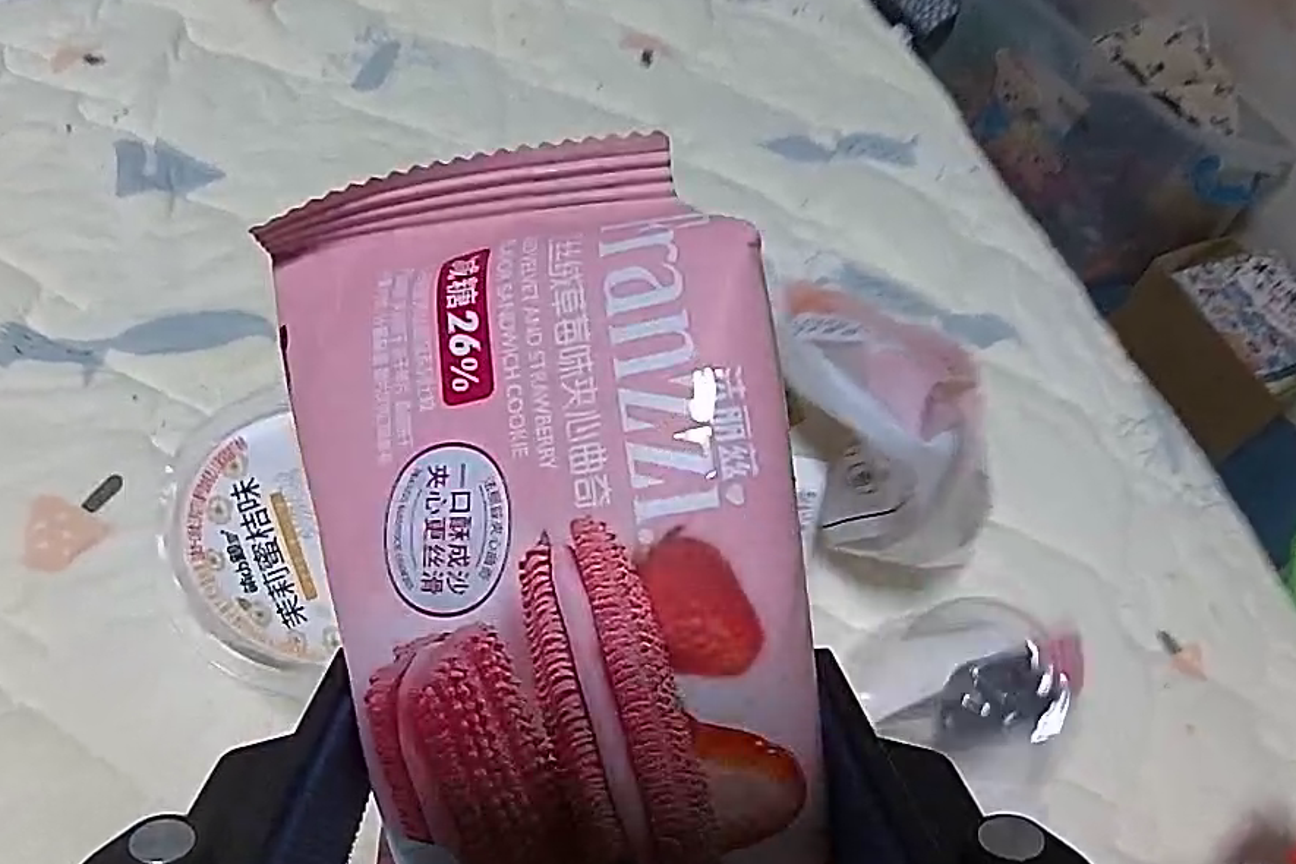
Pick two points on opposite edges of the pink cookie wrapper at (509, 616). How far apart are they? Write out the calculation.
True size ~ 5.3 cm
Opposite edges: (342, 640), (803, 576)
Apparent size = sqrt((803 - 342)**2 + (640 - 576)**2) = 465 px
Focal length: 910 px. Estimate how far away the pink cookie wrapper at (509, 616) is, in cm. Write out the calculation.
Depth = focal length * true size / apparent size = 910 * 5.3 / 465 = 10.4 cm
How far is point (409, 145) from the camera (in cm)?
33.7
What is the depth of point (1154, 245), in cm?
88.3
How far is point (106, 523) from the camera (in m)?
0.21
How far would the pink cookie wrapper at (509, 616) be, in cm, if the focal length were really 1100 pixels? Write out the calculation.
Depth = focal length * true size / apparent size = 1100 * 5.3 / 465 = 12.5 cm
